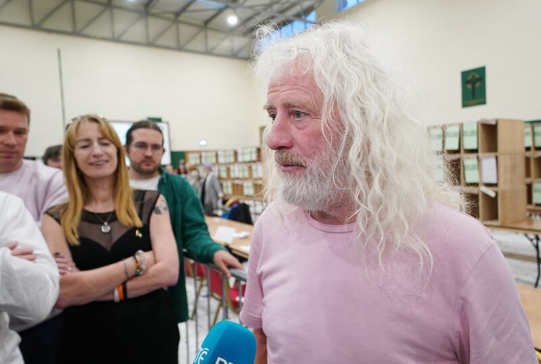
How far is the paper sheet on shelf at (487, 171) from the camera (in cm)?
357.4
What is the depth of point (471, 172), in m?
3.641
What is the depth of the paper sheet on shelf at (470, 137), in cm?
363.5
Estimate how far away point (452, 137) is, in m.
3.744
